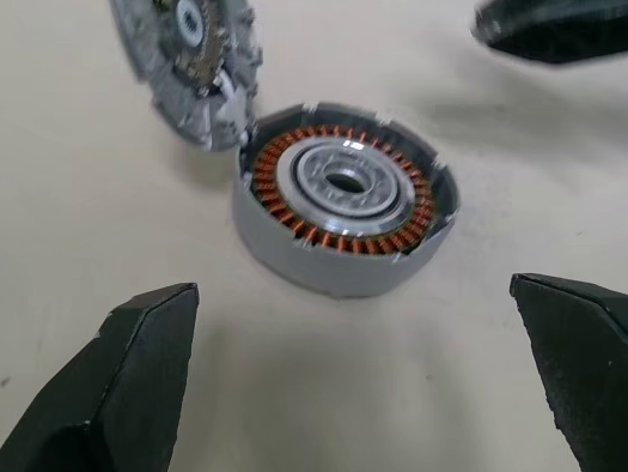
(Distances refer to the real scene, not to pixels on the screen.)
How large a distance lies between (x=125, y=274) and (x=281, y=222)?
2.24 inches

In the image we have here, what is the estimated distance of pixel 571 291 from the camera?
0.277 feet

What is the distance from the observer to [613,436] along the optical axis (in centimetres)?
7.2

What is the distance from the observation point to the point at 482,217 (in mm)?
226

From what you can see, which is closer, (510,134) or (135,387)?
(135,387)

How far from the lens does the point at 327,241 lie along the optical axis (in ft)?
0.545

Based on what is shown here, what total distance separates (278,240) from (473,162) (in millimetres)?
137

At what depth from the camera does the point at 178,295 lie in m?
0.090

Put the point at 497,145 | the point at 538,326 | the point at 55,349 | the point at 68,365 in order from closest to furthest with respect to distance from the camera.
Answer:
1. the point at 68,365
2. the point at 538,326
3. the point at 55,349
4. the point at 497,145

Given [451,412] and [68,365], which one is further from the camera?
[451,412]

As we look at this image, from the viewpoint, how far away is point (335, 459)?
139 millimetres

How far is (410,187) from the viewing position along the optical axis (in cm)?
19.5

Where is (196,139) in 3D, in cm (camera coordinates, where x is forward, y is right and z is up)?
(15.9, -4.0, 3.3)

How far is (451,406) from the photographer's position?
0.159m

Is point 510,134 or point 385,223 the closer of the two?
point 385,223

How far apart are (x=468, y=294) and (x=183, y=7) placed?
150mm

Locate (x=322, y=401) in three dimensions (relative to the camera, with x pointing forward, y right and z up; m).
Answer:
(0.150, 0.003, -0.053)

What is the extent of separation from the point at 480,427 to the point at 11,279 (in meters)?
0.162

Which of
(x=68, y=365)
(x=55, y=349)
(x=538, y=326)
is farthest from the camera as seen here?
(x=55, y=349)

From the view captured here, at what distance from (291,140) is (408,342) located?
0.304 feet

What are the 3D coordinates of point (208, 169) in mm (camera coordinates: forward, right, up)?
(201, -45, 28)

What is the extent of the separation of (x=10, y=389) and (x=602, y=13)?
8.90 inches

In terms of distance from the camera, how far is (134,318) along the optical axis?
2.94 inches
